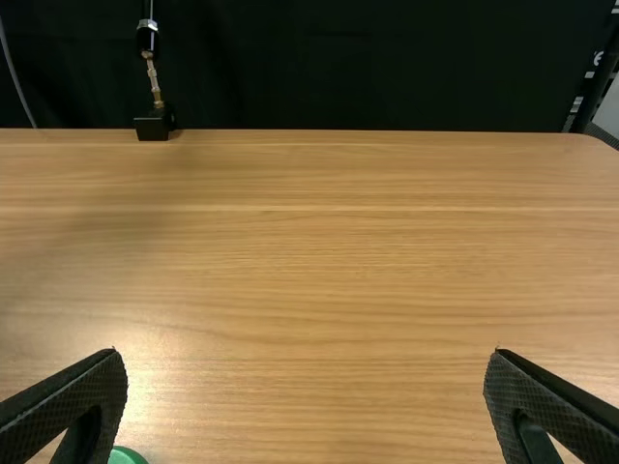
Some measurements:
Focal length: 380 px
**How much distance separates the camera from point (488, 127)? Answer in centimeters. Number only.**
82.4

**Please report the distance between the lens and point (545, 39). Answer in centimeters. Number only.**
71.4

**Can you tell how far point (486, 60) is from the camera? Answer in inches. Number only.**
28.8

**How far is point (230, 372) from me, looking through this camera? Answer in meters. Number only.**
0.254

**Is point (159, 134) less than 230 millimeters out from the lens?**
no

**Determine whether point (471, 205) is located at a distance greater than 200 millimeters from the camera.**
yes

